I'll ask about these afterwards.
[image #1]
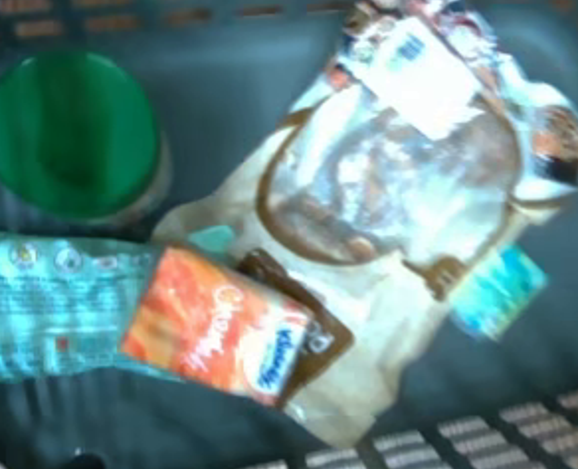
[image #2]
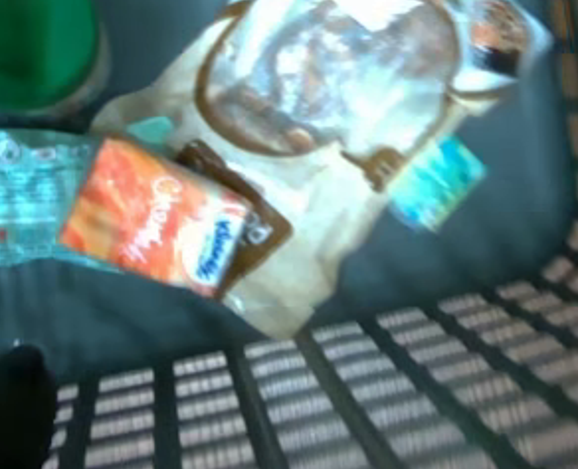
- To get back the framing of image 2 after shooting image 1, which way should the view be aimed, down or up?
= down
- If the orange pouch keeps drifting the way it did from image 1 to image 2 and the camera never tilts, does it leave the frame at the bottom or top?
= top
